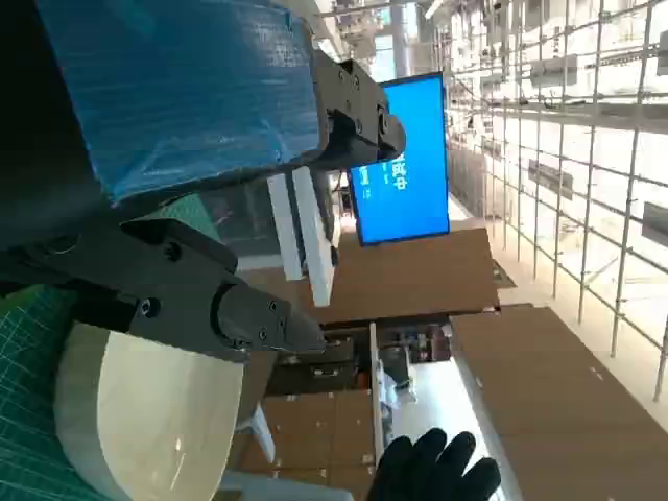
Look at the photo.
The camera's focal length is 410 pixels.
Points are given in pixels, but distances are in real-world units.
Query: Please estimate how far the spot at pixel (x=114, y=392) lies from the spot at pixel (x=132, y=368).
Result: 30 mm.
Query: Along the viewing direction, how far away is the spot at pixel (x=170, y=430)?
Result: 397 mm.
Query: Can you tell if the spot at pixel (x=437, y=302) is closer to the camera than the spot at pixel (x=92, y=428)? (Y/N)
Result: N.
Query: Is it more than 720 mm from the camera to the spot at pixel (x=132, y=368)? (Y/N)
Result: N.
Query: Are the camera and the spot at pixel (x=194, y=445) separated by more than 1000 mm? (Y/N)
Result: N.
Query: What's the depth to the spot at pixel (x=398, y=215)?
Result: 1335 mm.
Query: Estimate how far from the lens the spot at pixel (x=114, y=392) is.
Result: 322 mm.
